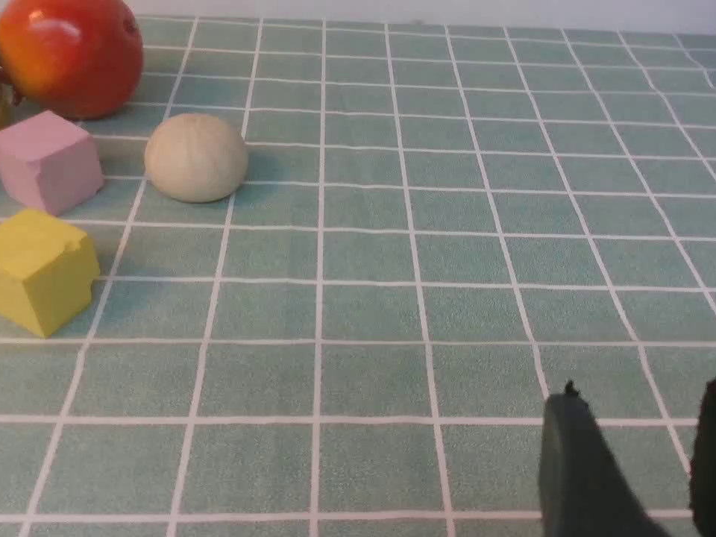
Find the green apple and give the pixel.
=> not visible
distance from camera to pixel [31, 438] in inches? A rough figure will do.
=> 10
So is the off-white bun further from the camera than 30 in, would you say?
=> no
